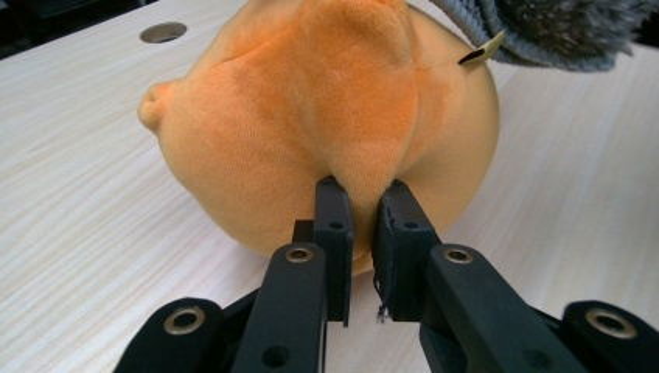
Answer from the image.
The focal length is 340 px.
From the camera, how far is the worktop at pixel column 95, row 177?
226 mm

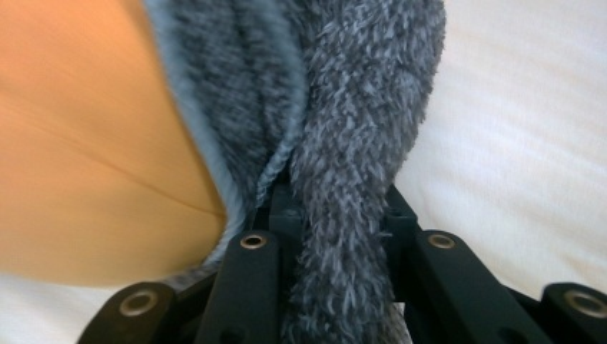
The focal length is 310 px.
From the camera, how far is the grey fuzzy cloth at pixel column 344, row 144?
77 mm

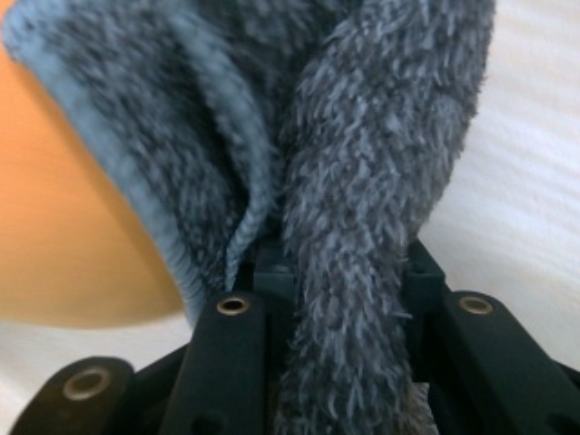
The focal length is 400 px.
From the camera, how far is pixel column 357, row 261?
71 mm

